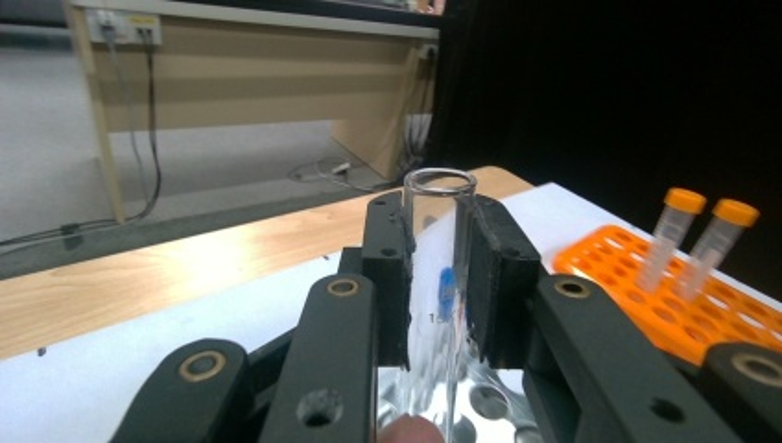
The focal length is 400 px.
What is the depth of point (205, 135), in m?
2.09
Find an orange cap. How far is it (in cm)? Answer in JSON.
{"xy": [736, 213], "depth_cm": 28.2}
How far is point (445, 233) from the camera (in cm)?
8.9
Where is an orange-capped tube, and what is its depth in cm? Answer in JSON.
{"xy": [685, 202], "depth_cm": 28.8}
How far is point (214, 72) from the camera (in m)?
1.31
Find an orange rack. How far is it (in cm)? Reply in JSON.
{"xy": [685, 327], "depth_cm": 29.2}
